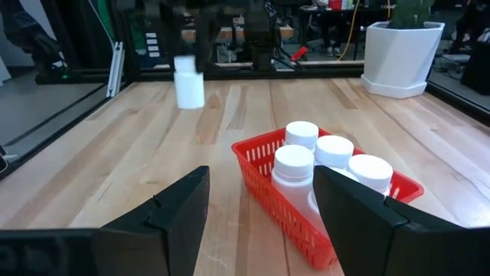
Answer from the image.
(1) If the jaws kept going straight ahead, would they pass within 3.9 cm of the red basket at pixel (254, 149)? (Y/N)
Solution: N
(2) distance gripper fingertips→the bottle at pixel (189, 80)? I need it in centimeters. Round it. Number only.
Solution: 27
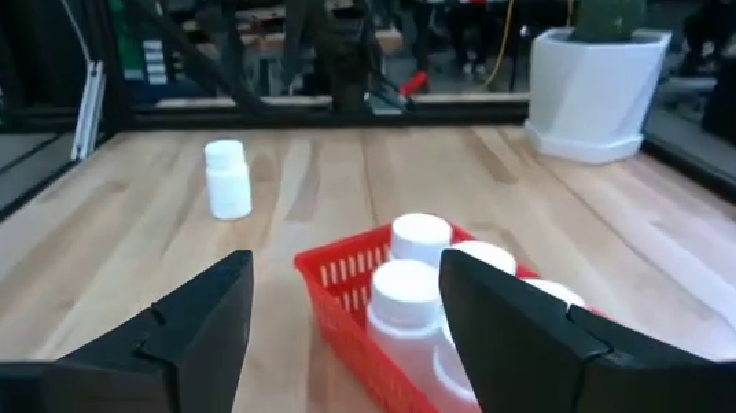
(3) distance gripper fingertips→the red basket at pixel (337, 266)? I need it in centimeters. Round it. Number only.
Solution: 18
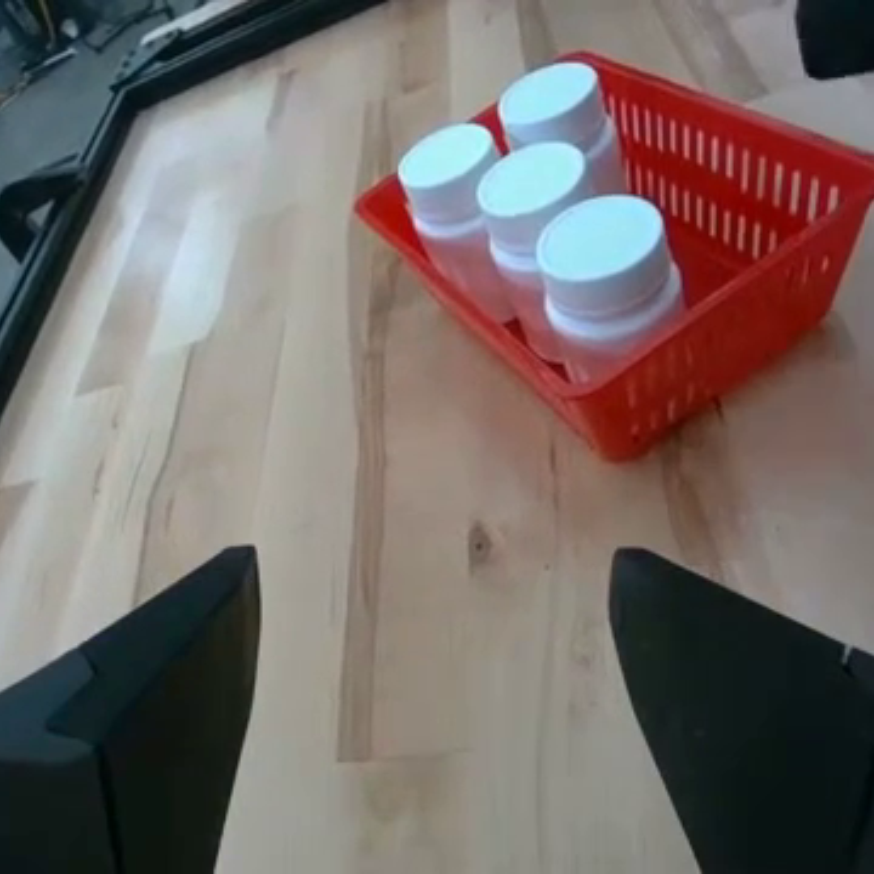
(4) distance gripper fingertips→the red basket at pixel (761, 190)? I need it in centimeters. Round it. Number only.
Solution: 22
